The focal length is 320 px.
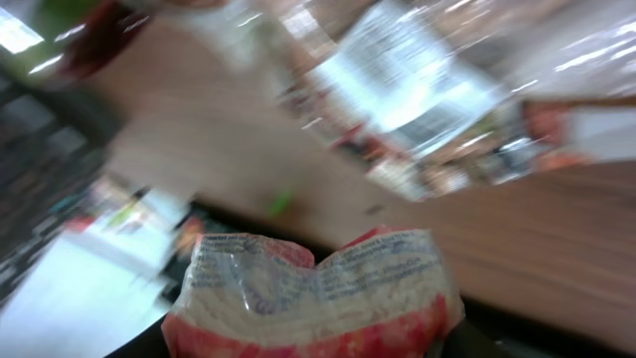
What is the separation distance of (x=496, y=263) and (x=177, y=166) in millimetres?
339

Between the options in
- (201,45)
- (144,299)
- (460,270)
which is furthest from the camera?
(144,299)

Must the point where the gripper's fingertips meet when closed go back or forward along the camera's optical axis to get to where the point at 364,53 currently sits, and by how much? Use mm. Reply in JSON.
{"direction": "forward", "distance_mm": 29}

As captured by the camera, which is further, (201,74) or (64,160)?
(64,160)

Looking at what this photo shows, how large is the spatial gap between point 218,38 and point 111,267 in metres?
2.651

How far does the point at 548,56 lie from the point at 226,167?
263 millimetres

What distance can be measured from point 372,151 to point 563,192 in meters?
0.086

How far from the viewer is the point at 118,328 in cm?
240.6

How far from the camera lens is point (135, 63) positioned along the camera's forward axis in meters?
0.219

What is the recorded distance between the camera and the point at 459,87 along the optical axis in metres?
0.116

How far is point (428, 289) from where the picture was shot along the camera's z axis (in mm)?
72

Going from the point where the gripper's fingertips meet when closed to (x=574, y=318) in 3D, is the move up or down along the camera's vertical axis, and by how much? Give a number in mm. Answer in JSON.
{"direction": "down", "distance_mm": 63}

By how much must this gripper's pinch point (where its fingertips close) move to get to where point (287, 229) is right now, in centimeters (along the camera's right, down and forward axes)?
(-3.2, 2.5, 28.3)

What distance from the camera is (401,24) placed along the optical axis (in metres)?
0.107

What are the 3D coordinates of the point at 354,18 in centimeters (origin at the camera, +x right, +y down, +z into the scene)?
(1.4, -5.7, 11.4)

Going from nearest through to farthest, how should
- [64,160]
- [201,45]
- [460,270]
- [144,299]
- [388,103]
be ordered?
1. [388,103]
2. [201,45]
3. [460,270]
4. [64,160]
5. [144,299]

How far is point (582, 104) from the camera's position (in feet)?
0.331

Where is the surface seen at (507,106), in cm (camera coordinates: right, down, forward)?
(6.8, -2.5, 11.4)

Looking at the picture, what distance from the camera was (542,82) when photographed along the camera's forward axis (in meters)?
0.101

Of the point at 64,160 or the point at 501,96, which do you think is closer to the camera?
the point at 501,96

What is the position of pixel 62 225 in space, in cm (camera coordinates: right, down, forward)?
(-23.4, 4.4, 29.5)

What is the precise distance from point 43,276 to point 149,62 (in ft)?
8.109

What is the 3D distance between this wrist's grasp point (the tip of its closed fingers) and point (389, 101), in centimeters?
8.7

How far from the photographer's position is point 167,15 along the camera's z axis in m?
0.162

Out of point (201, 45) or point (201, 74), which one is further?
point (201, 74)

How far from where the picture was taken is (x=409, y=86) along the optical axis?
4.98 inches

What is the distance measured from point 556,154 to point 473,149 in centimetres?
2.9
